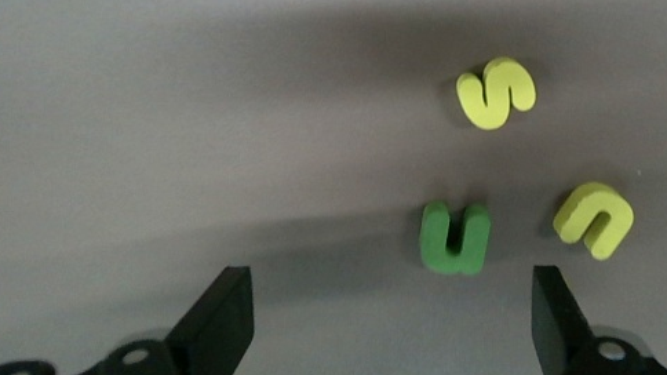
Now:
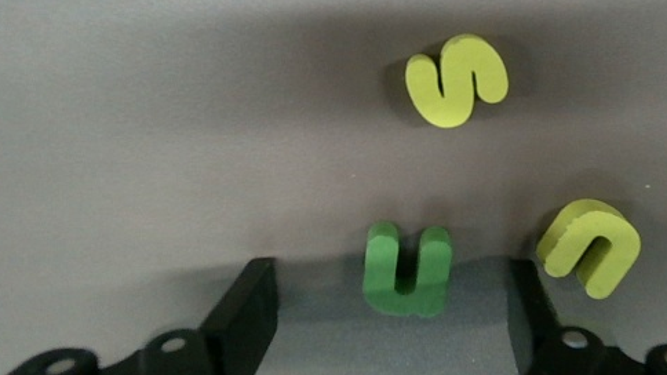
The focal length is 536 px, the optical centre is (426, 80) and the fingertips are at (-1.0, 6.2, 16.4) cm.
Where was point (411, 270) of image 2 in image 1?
[457, 238]
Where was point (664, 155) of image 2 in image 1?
[652, 148]
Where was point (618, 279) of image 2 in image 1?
[616, 244]
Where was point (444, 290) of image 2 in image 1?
[484, 252]
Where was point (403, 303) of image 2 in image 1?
[451, 262]
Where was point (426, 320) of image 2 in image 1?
[469, 276]
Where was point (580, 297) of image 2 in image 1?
[587, 258]
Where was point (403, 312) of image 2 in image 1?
[451, 269]
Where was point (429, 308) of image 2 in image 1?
[472, 266]
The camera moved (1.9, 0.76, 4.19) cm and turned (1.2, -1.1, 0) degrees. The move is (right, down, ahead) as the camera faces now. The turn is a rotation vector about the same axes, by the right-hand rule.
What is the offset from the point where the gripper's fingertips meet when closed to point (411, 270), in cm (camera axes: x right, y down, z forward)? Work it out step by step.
Same point in image 1: (457, 238)
Lens distortion: small
Without the rotation = (457, 238) rotated by (-1.2, 1.1, 0) degrees = (468, 250)
Parallax in x = 468 − 411 = 57 px
Pixels from centre = 468 − 426 = 42 px
Depth = (focal length × move right − pixels from centre × move ahead) ÷ parallax = (536 × 1.9 − 42 × 4.19) ÷ 57 = (1018.4 − 175.98) ÷ 57 = 842.42 ÷ 57 = 14.8 cm
Right of the camera = (x − centre x) × depth ÷ focal length = (411 − 426) × 14.8 ÷ 536 = -0.4 cm
Down from the camera = (y − centre y) × depth ÷ focal length = (270 − 80) × 14.8 ÷ 536 = 5.2 cm
Offset = (right, down, depth) − fingertips = (-0.4, 5.2, 14.8) − (-1.0, 6.2, 16.4) = (0.6, -1.0, -1.6) cm
Would the fingertips close on that exact spot? maybe
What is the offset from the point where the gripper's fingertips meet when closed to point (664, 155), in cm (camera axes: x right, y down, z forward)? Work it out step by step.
Same point in image 1: (652, 148)
Lens distortion: small
Without the rotation = (652, 148) rotated by (-1.2, 1.1, 0) degrees = (665, 160)
Parallax in y = 160 − 155 = 5 px, too small to triangulate
Estimated depth ≈ 14.8 cm
Right of the camera = (x − centre x) × depth ÷ focal length = (664 − 426) × 14.8 ÷ 536 = 6.6 cm
Down from the camera = (y − centre y) × depth ÷ focal length = (155 − 80) × 14.8 ÷ 536 = 2.1 cm
Offset = (right, down, depth) − fingertips = (6.6, 2.1, 14.8) − (-1.0, 6.2, 16.4) = (7.6, -4.1, -1.6) cm
Would the fingertips close on that exact spot? no
